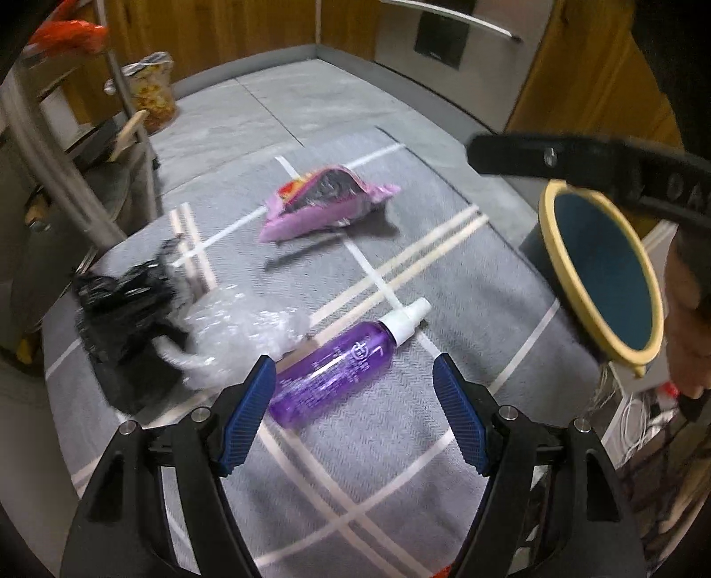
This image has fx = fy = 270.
- I'm trying to figure out if pixel (163, 107) or the grey checked cloth located at (365, 449) is closer to the camera. Which? Reply in plain English.
- Looks like the grey checked cloth located at (365, 449).
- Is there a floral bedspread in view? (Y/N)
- N
